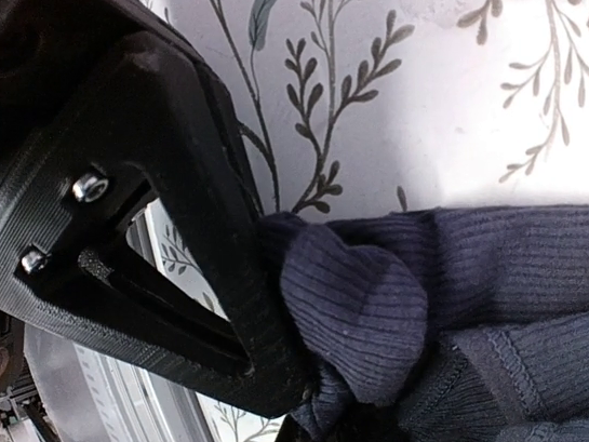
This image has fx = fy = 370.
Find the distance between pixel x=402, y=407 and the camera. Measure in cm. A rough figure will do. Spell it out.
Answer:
eight centimetres
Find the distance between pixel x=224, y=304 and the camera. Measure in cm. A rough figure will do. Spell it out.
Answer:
seven centimetres
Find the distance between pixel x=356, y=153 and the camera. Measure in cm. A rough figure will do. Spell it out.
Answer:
nine centimetres
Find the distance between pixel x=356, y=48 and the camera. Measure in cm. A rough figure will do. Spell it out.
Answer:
eight centimetres
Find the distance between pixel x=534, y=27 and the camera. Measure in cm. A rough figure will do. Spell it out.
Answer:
six centimetres
